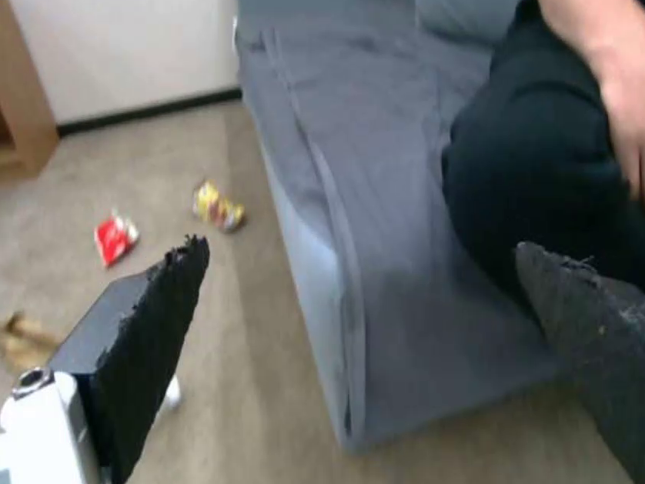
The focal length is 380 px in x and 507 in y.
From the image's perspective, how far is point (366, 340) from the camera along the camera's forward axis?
36.7 cm

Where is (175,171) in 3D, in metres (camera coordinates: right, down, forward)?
(-0.509, -0.183, 1.317)

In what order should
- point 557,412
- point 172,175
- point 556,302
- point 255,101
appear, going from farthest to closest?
point 172,175, point 255,101, point 557,412, point 556,302

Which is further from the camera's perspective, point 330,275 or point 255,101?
point 255,101

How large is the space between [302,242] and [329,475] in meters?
0.284

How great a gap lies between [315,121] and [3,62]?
137.4 centimetres

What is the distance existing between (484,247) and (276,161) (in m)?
0.320

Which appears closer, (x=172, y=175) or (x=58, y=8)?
(x=172, y=175)

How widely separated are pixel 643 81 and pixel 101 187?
1409 millimetres

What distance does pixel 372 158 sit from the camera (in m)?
0.485

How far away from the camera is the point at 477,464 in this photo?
537 mm

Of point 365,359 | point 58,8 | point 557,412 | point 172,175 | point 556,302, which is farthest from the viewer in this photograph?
point 58,8

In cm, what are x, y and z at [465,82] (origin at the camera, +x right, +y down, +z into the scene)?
(25.2, -21.1, 65.8)

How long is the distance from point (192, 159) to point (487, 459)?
47.07 inches

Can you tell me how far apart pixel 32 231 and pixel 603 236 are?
4.476 ft

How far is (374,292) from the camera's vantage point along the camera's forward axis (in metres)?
0.367

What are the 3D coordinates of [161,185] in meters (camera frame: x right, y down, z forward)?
(-0.533, -0.139, 1.254)

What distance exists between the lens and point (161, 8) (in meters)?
1.582

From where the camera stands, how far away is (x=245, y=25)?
124.3cm

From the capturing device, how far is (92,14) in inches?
60.19

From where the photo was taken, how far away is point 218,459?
1.915 feet

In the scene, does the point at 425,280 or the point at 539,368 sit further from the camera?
the point at 539,368

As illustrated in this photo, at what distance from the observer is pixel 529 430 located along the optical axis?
0.562m
